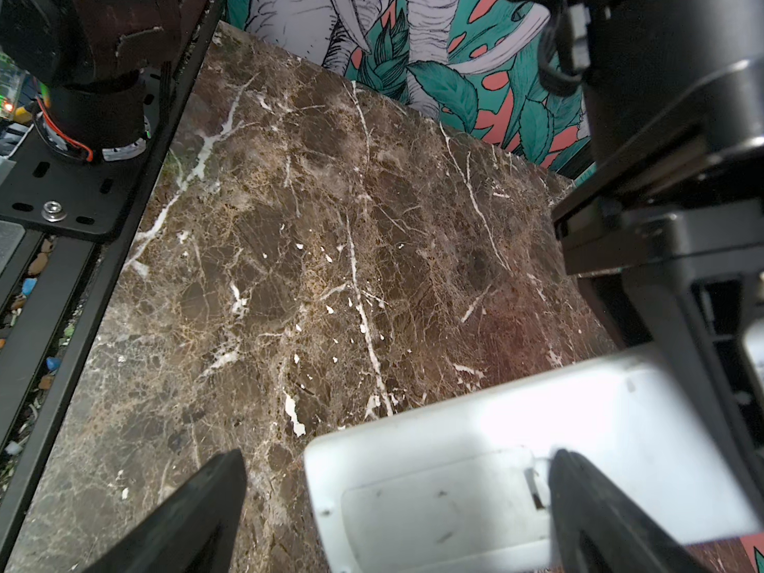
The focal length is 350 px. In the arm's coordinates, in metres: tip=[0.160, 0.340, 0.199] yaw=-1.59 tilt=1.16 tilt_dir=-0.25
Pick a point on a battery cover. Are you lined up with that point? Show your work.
Battery cover: at (438, 506)
Where the gripper would land if lowered vertically: (363, 482)
Gap right in the image ≈ 0.019 m
Gap up in the image ≈ -0.007 m
Image right, in the arm's axes = (cos(yaw), sin(yaw)) = (cos(-1.59), sin(-1.59)) = (-0.019, -1.000)
Image up, in the arm's axes = (-sin(yaw), cos(yaw)) = (1.000, -0.019)
Move = gap right × image right + gap up × image up = 0.019 × (-0.019, -1.000) + (-0.007) × (1.000, -0.019) = (-0.007, -0.019) m
Target = tip + move = (0.160, 0.340) + (-0.007, -0.019) = (0.153, 0.321) m
Length of the move = √((-0.007)² + (-0.019)²) = 0.02025 m
Lined up (within 0.02 m)? 0.02025 ≥ 0.02, so no
